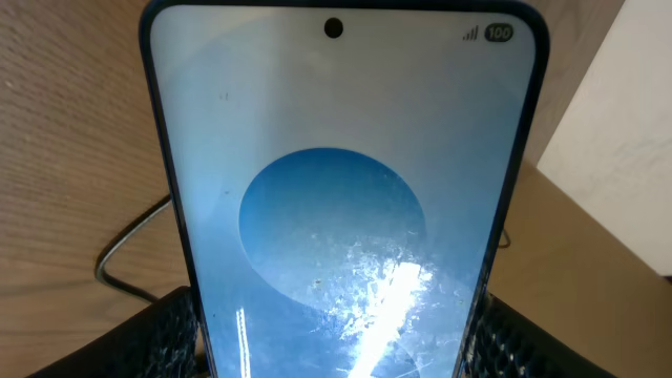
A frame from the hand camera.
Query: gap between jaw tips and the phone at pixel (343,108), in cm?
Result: 6cm
